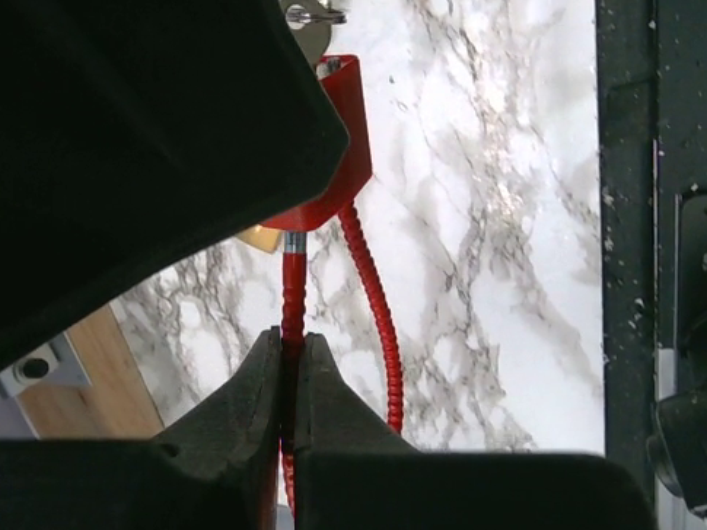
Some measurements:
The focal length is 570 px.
Query: Could you estimate how far the surface at (452,9) is from the camera, in millimeters? Answer in JSON.
Result: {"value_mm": 337}
Query: Checking: how far is the surface at (440,220) from my camera right now, in millimeters? Answer in JSON.
Result: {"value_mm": 401}
Query: How far does the camera sit from the surface at (26,523), in millimeters? Answer in JSON.
Result: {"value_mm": 29}
